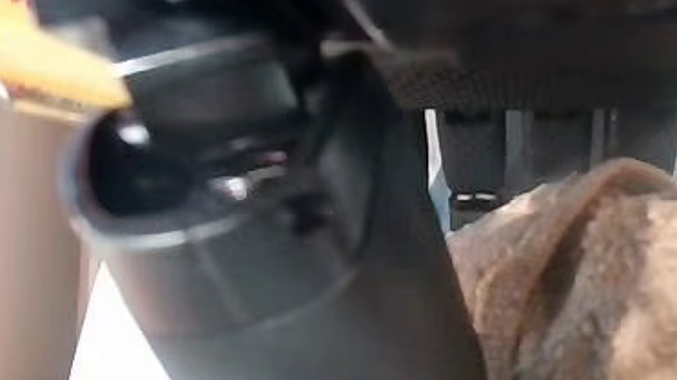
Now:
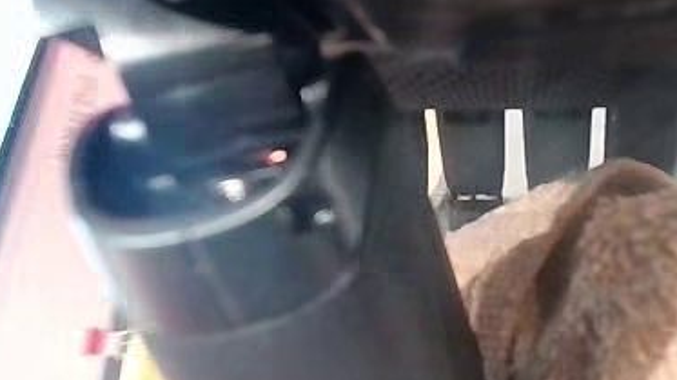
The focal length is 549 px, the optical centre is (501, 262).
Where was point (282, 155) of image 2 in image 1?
moved
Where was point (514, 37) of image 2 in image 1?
on the gripper
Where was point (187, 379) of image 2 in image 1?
on the gripper
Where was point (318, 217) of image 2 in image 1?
moved
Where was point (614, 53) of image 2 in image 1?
on the gripper
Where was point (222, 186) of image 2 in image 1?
moved
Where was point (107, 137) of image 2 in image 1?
on the gripper
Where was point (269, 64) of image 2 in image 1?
on the gripper
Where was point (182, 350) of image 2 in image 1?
on the gripper
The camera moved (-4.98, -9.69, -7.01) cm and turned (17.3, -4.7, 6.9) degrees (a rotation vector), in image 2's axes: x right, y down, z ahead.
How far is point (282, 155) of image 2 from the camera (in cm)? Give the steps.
Match in image 1: it moved, so can't triangulate
Depth ≈ 5.2 cm
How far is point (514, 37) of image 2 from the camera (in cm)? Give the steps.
Match in image 1: it moves with the camera, so can't triangulate
Depth ≈ 5.7 cm
